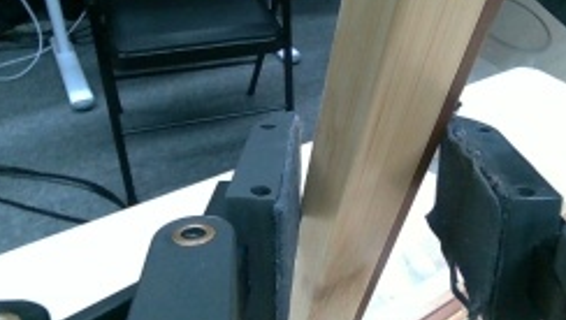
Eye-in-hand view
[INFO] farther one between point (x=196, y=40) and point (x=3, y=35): Point (x=3, y=35)
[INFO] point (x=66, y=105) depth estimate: 1.65 m
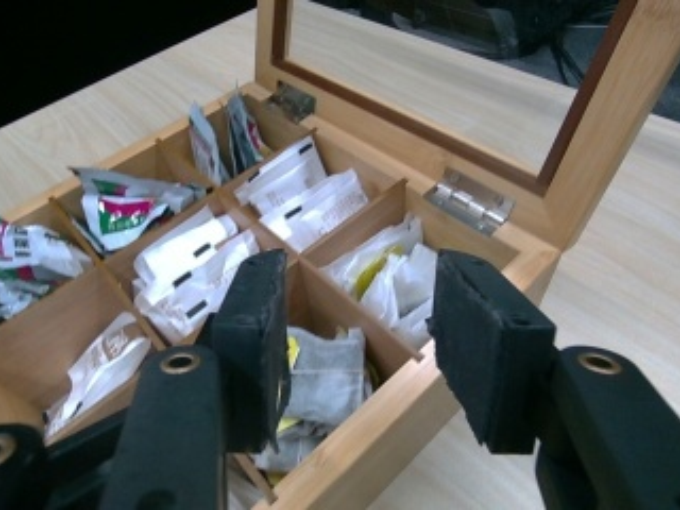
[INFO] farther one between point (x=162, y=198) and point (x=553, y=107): Point (x=162, y=198)
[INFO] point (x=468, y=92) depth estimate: 0.23 m
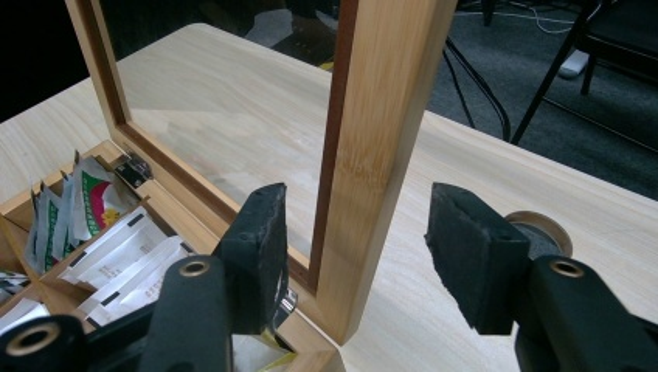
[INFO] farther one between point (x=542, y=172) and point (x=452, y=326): Point (x=542, y=172)
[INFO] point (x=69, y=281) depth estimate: 0.19 m
